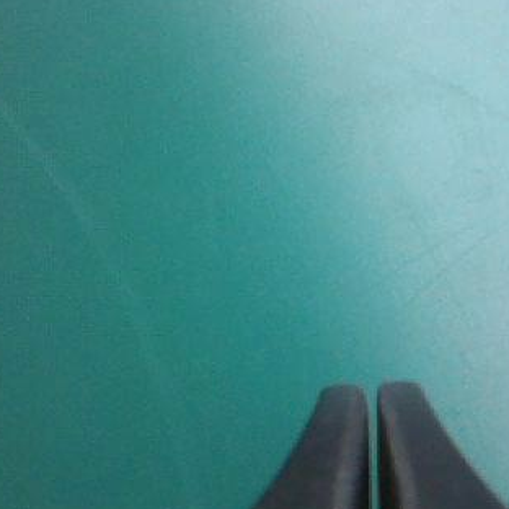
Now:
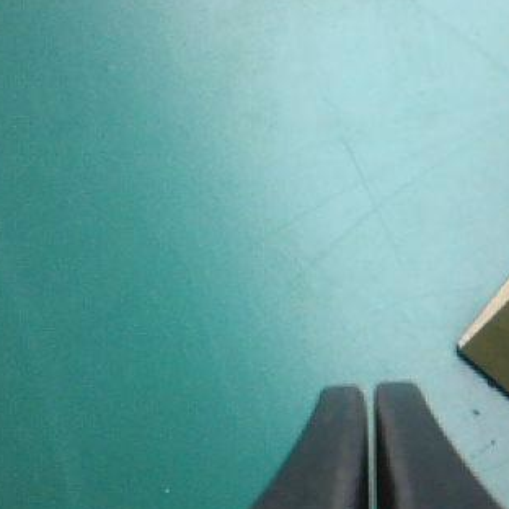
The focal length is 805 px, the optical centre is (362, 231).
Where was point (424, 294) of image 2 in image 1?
[488, 344]
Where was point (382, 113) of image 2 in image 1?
[445, 190]
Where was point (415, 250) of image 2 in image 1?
[478, 306]
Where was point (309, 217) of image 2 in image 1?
[385, 283]
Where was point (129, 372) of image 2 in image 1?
[240, 421]
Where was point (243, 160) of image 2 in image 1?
[329, 239]
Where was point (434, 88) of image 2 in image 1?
[490, 166]
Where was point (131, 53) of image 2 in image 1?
[239, 160]
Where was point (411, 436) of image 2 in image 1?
on the gripper
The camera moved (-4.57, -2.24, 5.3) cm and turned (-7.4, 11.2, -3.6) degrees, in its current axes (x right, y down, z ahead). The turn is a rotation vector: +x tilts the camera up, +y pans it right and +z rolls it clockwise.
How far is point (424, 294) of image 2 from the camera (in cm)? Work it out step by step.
In image 1: (488, 344)
Lens distortion: small
Without the rotation = (488, 344) rotated by (7.4, -11.2, 3.6) degrees = (325, 241)
Shift in x = 325 - 424 = -99 px
Pixels from centre = 325 - 362 = -37 px
Depth = (focal length × move right - pixels from centre × move ahead) / shift = (805 × (-4.57) - (-37) × 5.3) / (-99) = (-3678.85 - (-196.1)) / (-99) = -3482.75 / (-99) = 35.2 cm
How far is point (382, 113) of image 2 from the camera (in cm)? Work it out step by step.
In image 1: (445, 190)
Lens distortion: small
Without the rotation = (445, 190) rotated by (7.4, -11.2, 3.6) degrees = (293, 85)
Shift in x = 293 - 382 = -89 px
Pixels from centre = 293 - 362 = -69 px
Depth = (focal length × move right - pixels from centre × move ahead) / shift = (805 × (-4.57) - (-69) × 5.3) / (-89) = (-3678.85 - (-365.7)) / (-89) = -3313.15 / (-89) = 37.2 cm
